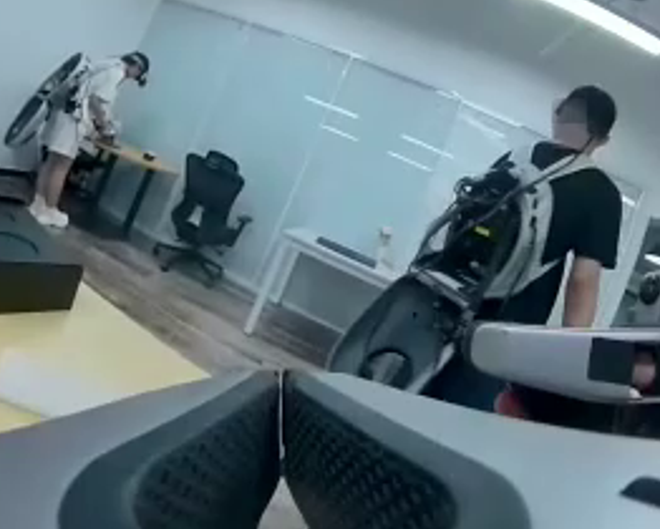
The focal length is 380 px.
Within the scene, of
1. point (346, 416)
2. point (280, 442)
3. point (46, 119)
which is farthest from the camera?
point (46, 119)

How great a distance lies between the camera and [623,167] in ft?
11.241

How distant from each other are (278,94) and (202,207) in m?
1.408

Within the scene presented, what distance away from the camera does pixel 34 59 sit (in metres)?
2.499

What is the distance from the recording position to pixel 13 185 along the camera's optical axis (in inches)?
111.78

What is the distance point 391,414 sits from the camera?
86 millimetres

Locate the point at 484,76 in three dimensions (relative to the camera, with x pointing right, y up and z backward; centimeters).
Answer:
(159.3, 180.2, -340.8)

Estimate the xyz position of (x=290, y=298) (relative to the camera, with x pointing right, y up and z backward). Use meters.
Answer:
(-0.363, -0.326, -3.621)

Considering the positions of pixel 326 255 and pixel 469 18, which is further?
pixel 469 18

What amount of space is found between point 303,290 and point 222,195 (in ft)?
3.945

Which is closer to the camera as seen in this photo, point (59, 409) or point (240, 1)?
point (59, 409)

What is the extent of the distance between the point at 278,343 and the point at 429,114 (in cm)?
250.6

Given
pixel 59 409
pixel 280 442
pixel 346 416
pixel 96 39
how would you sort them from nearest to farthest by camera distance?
pixel 346 416
pixel 280 442
pixel 59 409
pixel 96 39

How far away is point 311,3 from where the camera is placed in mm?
3360

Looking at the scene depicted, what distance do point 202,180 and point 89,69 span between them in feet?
4.244

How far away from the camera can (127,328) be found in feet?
1.938

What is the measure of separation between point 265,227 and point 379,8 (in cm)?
253.5

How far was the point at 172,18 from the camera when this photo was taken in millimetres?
3430

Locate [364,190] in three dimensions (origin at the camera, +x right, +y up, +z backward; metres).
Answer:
(0.327, 0.690, -3.540)

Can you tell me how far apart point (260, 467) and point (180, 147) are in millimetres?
3942

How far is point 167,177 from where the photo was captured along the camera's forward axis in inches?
133.61

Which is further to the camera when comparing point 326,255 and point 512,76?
point 512,76

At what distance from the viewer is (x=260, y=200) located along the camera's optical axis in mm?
3570
